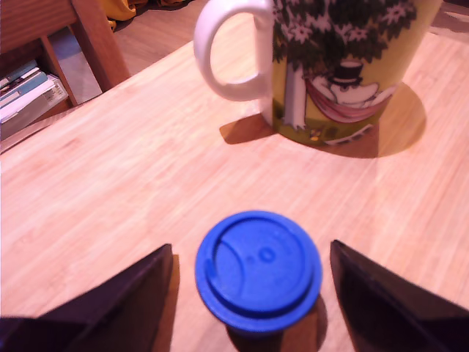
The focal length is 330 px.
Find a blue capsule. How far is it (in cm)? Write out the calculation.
Pixel: (258, 270)
Endpoints: (195, 272), (321, 272)
Size in pixels = 321 - 195 = 126 px
Real size: about 3.6 cm
Depth = focal length * real size / size in pixels = 330 * 3.6 / 126 = 9.4 cm
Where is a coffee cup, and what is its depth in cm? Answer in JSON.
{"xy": [344, 66], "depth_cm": 13.3}
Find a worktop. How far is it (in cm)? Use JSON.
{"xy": [110, 169], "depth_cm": 16.6}
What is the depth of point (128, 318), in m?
0.09
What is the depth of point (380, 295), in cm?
8.7
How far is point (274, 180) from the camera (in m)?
0.16
